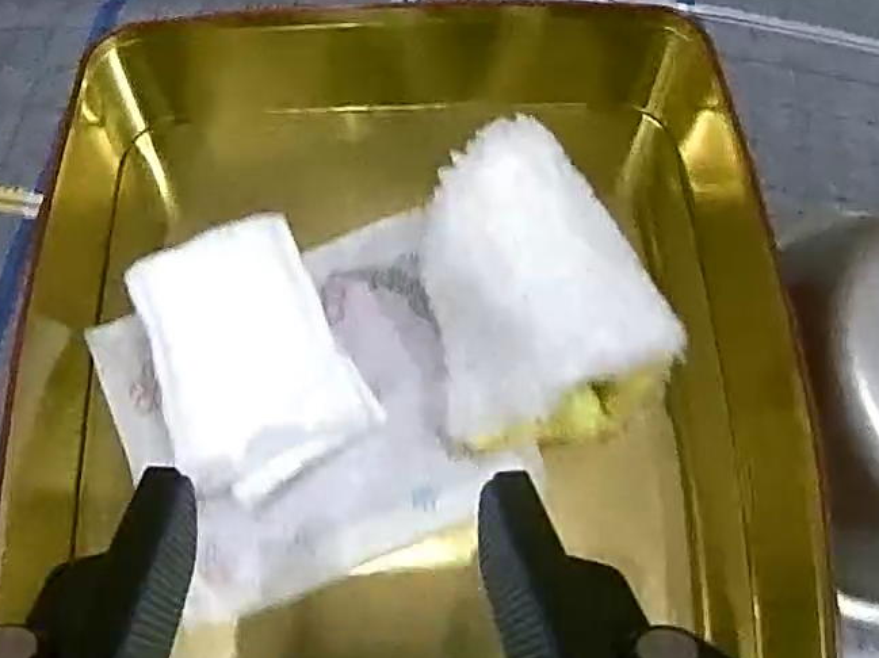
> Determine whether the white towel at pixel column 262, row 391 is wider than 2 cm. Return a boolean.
True
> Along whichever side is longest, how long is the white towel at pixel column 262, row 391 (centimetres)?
~6.2 cm
